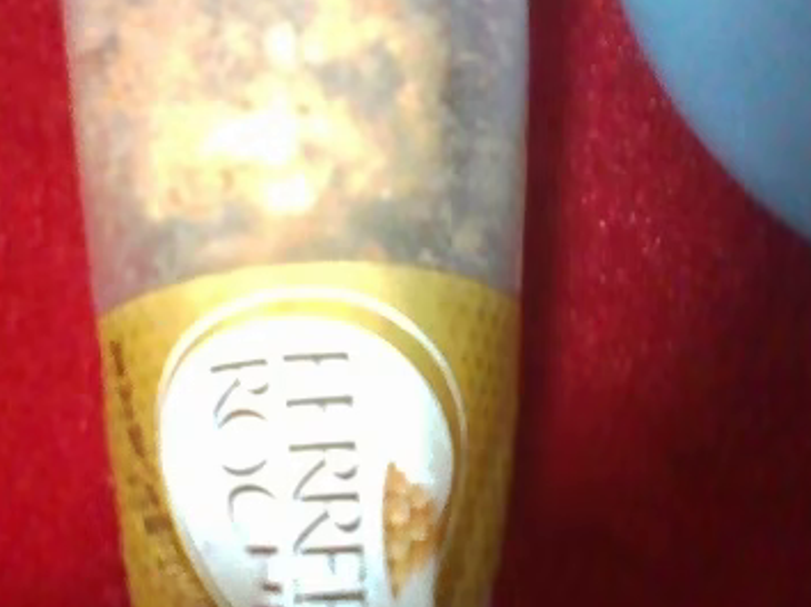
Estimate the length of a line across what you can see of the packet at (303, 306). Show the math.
Real span ~ 3.6 cm
Endpoints: (94, 290), (517, 324)
Span in the image = sqrt((517 - 94)**2 + (324 - 290)**2) = 424 px
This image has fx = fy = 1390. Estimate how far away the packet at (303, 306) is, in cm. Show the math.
Distance from the camera = focal length * real span / span in the image = 1390 * 3.6 / 424 = 11.8 cm
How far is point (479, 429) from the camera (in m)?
0.11
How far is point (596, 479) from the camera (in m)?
0.14
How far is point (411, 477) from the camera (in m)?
0.11
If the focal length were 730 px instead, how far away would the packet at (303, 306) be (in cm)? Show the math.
Distance from the camera = focal length * real span / span in the image = 730 * 3.6 / 424 = 6.2 cm
